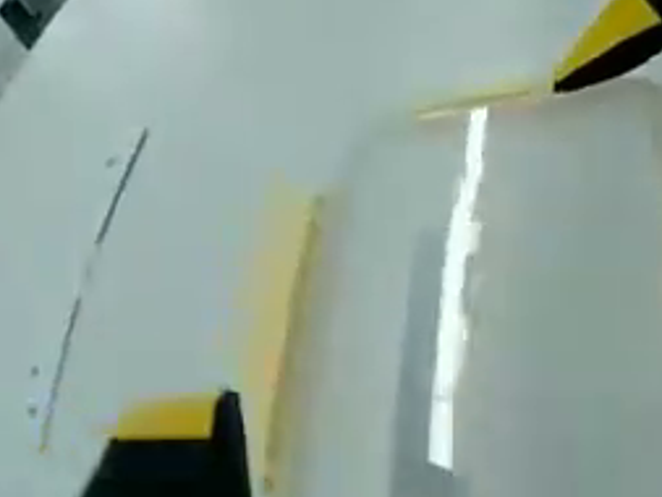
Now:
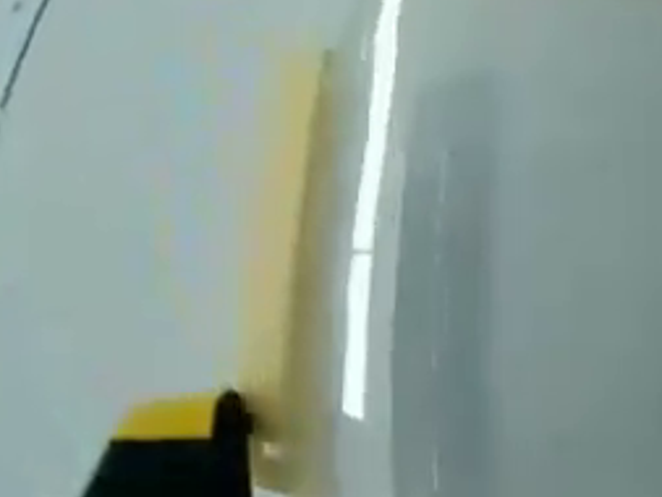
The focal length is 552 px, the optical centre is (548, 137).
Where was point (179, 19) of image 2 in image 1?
[239, 163]
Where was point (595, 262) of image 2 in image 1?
[549, 337]
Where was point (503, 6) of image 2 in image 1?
[485, 137]
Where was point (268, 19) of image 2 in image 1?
[306, 161]
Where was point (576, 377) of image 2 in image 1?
[531, 433]
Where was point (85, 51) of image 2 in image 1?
[164, 187]
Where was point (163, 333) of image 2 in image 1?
hidden
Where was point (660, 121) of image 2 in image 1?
[611, 216]
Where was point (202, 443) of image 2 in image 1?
on the gripper
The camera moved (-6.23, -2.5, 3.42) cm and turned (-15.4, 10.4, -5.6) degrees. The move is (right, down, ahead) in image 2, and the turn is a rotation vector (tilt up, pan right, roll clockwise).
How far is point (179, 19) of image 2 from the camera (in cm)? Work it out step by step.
Match in image 1: (239, 163)
Lens distortion: too large to triangulate
Estimated depth ≈ 24.1 cm
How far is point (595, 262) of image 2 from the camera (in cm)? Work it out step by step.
Match in image 1: (549, 337)
Lens distortion: too large to triangulate
Estimated depth ≈ 19.4 cm
